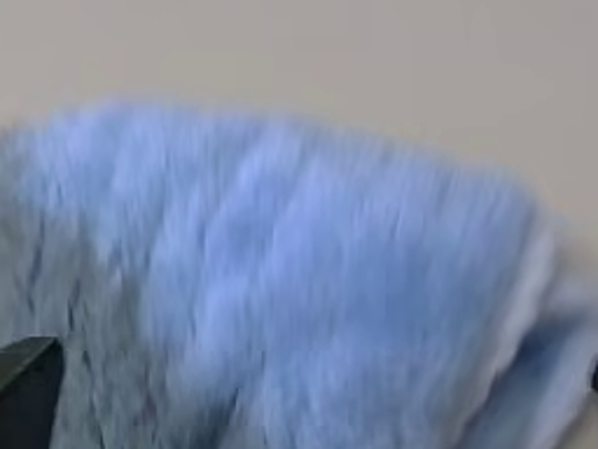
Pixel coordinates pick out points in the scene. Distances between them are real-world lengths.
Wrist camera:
<question>dist point x=307, y=309 to point x=342, y=167? No need to be exact. Write numbers in words.</question>
<answer>three centimetres</answer>
<question>What is the distance between the camera and point x=342, y=167? No need to be exact. Write numbers in words.</question>
<answer>seventeen centimetres</answer>
<question>depth of the rumpled cloth at pixel x=248, y=265
No need to be exact. Write numbers in words.</question>
<answer>sixteen centimetres</answer>
<question>Guess how far point x=307, y=309 is from the lens. No need to be exact. Write numbers in words.</question>
<answer>sixteen centimetres</answer>
<question>I'm checking: point x=351, y=249 further than 40 centimetres from the camera? Write 1 for yes and 0 for no.</question>
<answer>0</answer>
<question>Say the depth of point x=244, y=440. No need to be exact. Write numbers in words.</question>
<answer>fifteen centimetres</answer>
<question>How far is point x=190, y=314 from me, looking through this camera? No need to be exact. Write numbers in words.</question>
<answer>sixteen centimetres</answer>
<question>Need depth of point x=202, y=143 from the camera. No need to be exact. Write numbers in words.</question>
<answer>seventeen centimetres</answer>
